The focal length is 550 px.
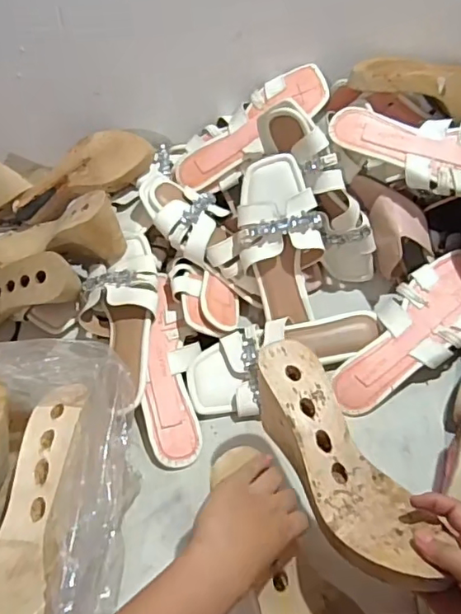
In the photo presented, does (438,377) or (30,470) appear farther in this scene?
(438,377)

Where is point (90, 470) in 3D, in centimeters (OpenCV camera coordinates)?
(-12.2, 14.1, 47.9)

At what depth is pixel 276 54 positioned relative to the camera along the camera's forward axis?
725mm

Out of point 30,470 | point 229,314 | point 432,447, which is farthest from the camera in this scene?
point 229,314

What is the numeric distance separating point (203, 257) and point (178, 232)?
44mm

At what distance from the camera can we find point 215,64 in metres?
0.724

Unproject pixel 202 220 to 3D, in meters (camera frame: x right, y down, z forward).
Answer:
(-0.036, -0.112, 0.693)

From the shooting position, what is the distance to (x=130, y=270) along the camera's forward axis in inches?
25.80

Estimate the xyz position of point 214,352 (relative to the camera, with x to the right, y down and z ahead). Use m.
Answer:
(-0.019, 0.053, 0.661)

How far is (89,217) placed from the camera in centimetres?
61.4

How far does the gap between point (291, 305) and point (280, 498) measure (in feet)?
0.912

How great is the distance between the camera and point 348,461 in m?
0.490

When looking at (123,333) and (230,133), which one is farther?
(230,133)

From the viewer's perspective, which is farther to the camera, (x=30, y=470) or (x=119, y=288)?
(x=119, y=288)

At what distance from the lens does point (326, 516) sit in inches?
17.98

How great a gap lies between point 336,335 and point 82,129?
0.446 metres

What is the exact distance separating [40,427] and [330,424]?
0.890 ft

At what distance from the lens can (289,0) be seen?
0.683 meters

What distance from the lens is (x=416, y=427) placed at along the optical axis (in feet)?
2.036

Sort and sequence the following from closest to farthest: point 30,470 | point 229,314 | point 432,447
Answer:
point 30,470 → point 432,447 → point 229,314

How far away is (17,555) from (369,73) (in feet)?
2.071

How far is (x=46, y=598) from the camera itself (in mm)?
406

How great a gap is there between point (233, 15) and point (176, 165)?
0.682 feet
